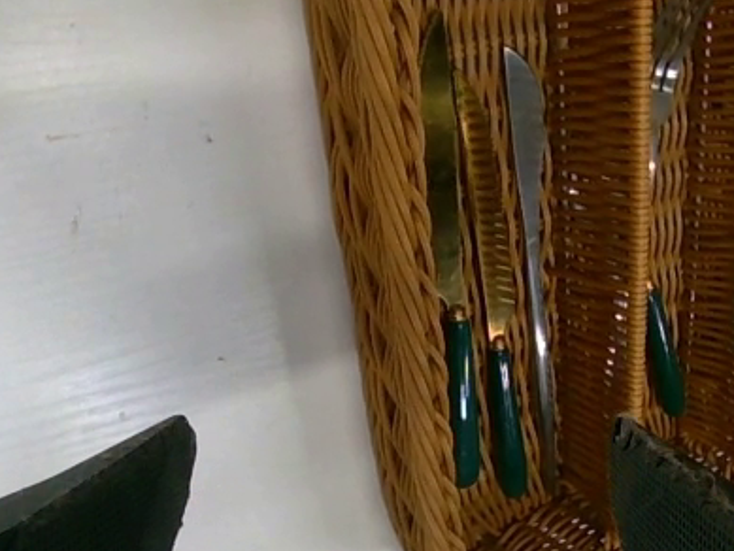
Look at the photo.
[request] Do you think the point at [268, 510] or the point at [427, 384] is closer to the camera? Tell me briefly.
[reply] The point at [427, 384], by the look of it.
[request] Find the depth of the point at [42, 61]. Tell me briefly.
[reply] Close to 22.5 cm.
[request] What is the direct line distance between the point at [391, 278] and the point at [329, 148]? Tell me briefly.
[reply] roughly 5.8 cm
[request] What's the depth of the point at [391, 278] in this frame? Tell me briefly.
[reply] Roughly 23.3 cm from the viewpoint.
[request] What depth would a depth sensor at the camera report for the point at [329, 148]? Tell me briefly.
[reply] Approximately 26.5 cm.
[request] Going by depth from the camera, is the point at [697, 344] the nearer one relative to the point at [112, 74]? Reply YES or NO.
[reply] NO
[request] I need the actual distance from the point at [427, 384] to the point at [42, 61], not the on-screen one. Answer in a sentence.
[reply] It comes to 14.9 cm.
